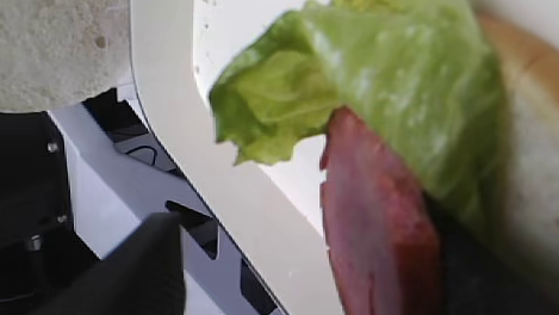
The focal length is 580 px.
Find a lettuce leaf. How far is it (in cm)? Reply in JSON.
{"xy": [383, 81], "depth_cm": 10.4}
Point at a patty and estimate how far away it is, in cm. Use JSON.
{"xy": [378, 272], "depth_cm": 11.2}
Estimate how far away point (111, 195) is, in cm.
39.8
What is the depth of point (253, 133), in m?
0.131
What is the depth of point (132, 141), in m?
0.411
